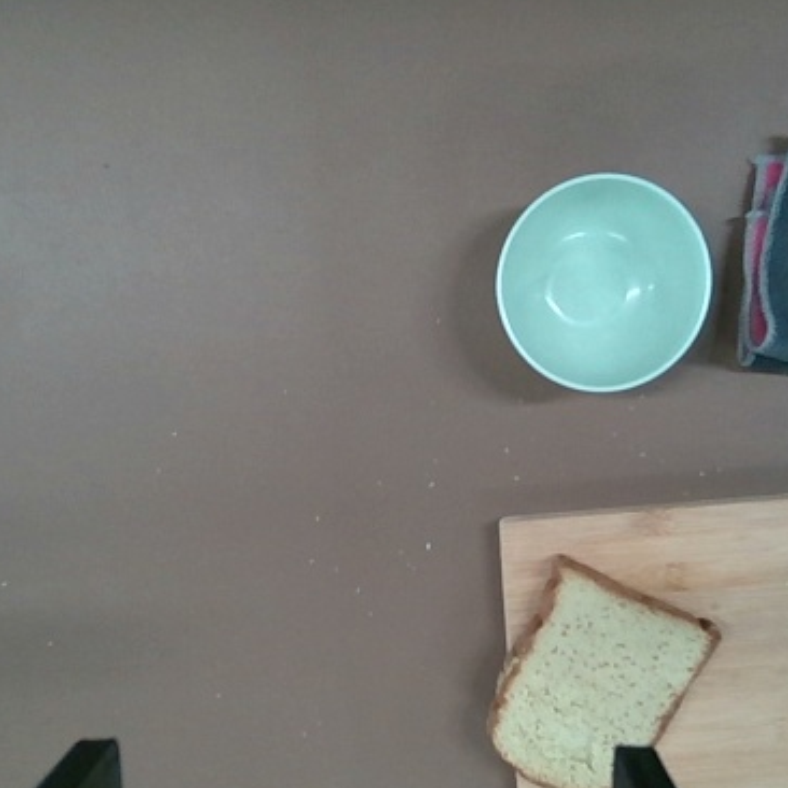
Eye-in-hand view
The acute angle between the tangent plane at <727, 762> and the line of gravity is 89°.
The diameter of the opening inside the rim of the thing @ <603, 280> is 11.0 cm.
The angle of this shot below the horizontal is 84°.
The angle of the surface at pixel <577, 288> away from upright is 83°.
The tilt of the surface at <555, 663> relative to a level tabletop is 0°.
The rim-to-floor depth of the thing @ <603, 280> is 4.3 cm.
